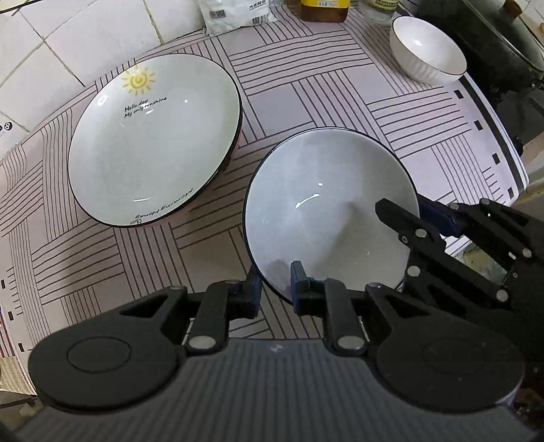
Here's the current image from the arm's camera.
estimated depth of the plain white dark-rimmed ceramic plate @ (326,204): 18.0 centimetres.
the sun-printed white plate @ (153,136) distance to camera: 25.0 centimetres.
the striped pink mat @ (306,95) distance to camera: 27.0 centimetres.
3D dist the striped pink mat @ (306,95) to the plain white dark-rimmed ceramic plate @ (326,204): 15.6 centimetres.
the surface at (87,139) distance from lens: 22.3 centimetres.
Euclidean distance the surface at (87,139) to the sun-printed white plate @ (153,136): 8.2 centimetres.
distant one of the surface at (321,194), the surface at (397,116): The surface at (397,116).
the surface at (242,350) depth (from camera): 5.8 centimetres.
